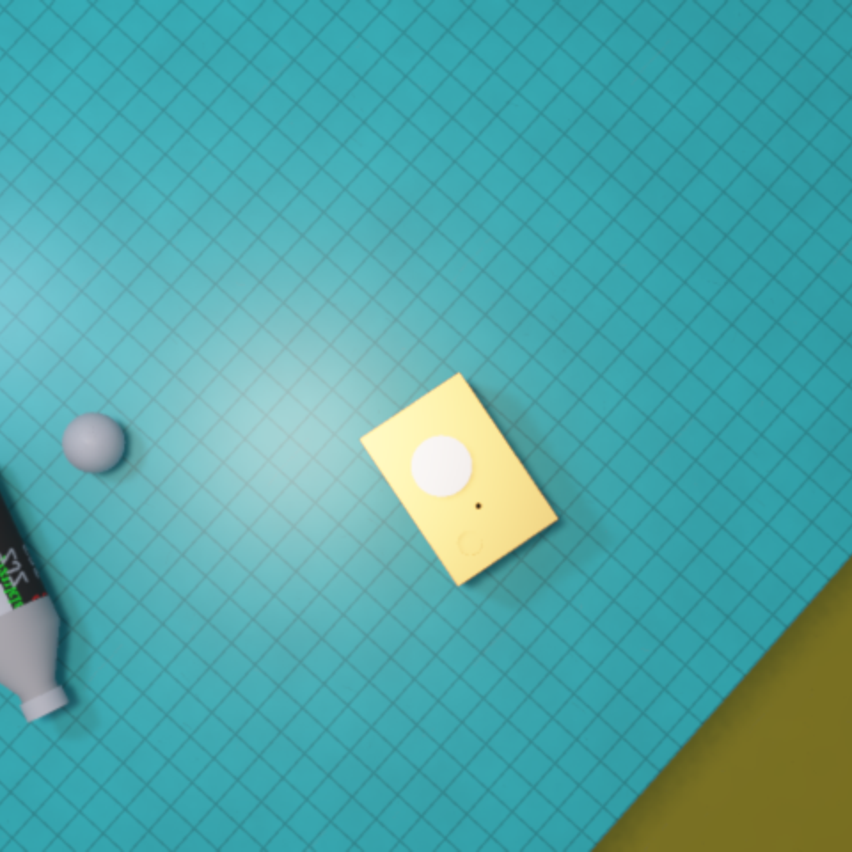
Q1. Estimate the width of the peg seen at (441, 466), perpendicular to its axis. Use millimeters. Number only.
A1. 40

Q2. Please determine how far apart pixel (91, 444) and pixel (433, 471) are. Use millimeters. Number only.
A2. 237

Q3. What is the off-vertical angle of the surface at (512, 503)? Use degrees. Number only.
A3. 90

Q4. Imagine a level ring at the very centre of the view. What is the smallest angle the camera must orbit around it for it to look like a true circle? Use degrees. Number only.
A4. 3

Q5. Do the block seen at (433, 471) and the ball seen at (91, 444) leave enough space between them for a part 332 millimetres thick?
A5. No.

